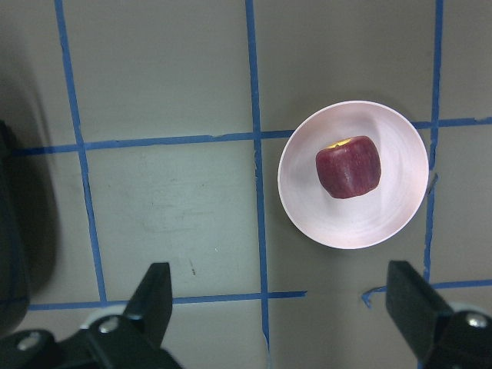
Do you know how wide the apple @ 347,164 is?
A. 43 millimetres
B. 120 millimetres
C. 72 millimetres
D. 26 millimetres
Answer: C. 72 millimetres
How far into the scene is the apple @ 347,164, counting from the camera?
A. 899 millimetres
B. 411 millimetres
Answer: B. 411 millimetres
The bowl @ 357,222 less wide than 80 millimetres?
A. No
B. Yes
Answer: A. No
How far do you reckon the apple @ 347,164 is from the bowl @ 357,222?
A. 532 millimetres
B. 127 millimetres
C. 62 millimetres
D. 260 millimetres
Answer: B. 127 millimetres
